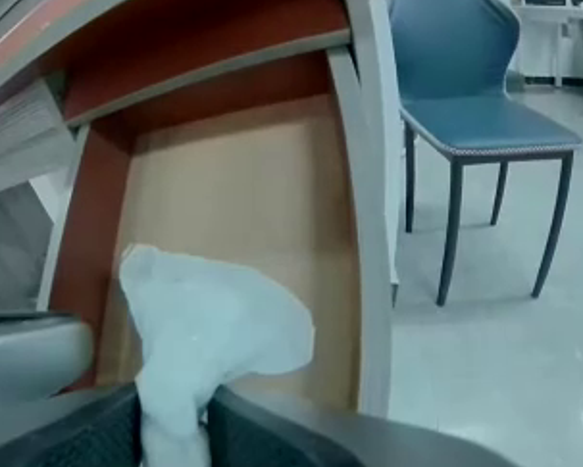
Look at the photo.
Which is the far one, pixel (202, 385) or pixel (156, 79)?
[A] pixel (202, 385)
[B] pixel (156, 79)
Answer: [B] pixel (156, 79)
Please compute the straight-line distance between the open desk drawer at (235, 216) and pixel (295, 268).
[A] 0.026 m
[B] 0.055 m
[C] 0.038 m
Answer: [B] 0.055 m
How far does the camera sit from the open desk drawer at (235, 216)?
[A] 0.408 m
[B] 0.200 m
Answer: [B] 0.200 m
What is the distance between pixel (156, 79) and pixel (49, 172), measured point to point?
[A] 0.149 m
[B] 0.031 m
[C] 0.068 m
Answer: [A] 0.149 m
Depth estimate for pixel (108, 412), please.
[A] 0.063 m
[B] 0.014 m
[C] 0.030 m
Answer: [A] 0.063 m
the depth at pixel (129, 406)?
[A] 0.022 m
[B] 0.136 m
[C] 0.074 m
[D] 0.040 m
Answer: [C] 0.074 m
Please tell me the depth of pixel (49, 172) as seen from the camera.
[A] 0.198 m
[B] 0.097 m
Answer: [A] 0.198 m
